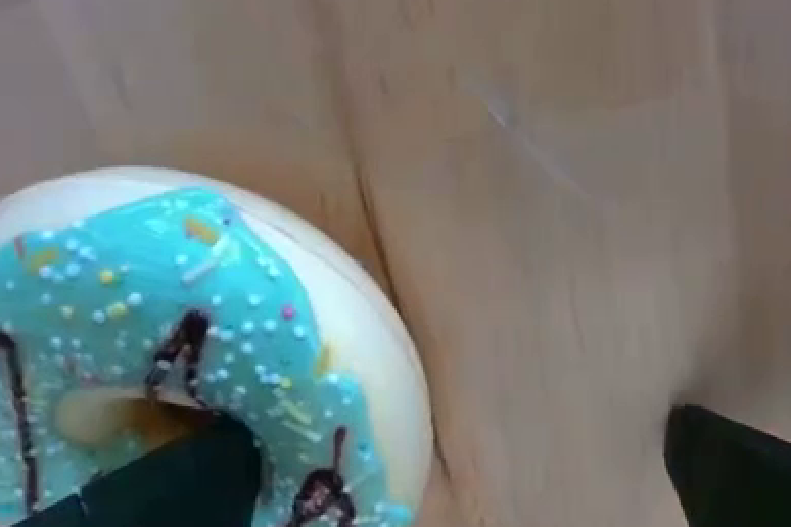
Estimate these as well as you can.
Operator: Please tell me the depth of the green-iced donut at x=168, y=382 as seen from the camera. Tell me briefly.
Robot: Roughly 85 mm.
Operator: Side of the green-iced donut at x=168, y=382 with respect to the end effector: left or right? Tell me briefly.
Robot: left
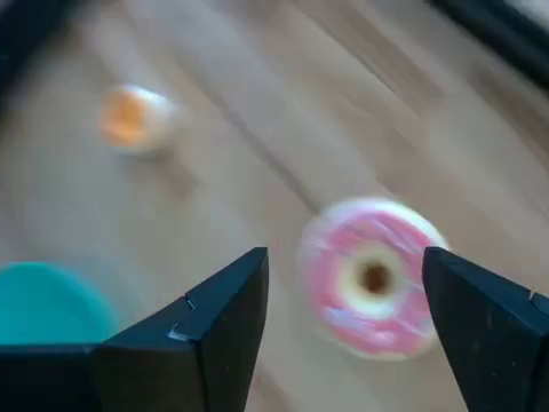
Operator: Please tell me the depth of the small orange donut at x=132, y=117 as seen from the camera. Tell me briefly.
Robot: Roughly 287 mm.
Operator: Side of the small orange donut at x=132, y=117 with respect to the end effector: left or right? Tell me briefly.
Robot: left
